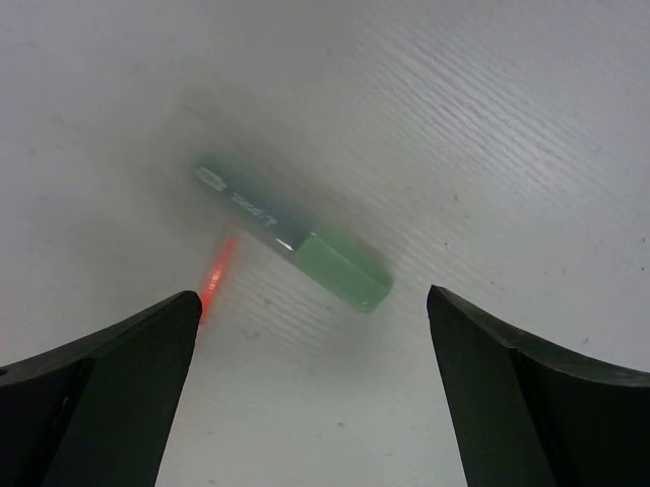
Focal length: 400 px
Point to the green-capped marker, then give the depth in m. (293, 225), 0.177 m
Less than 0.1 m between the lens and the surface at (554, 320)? no
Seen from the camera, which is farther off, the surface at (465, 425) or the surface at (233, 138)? Probably the surface at (233, 138).
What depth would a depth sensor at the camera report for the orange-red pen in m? 0.192 m, roughly.
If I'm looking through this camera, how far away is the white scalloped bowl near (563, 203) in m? I don't see a white scalloped bowl.
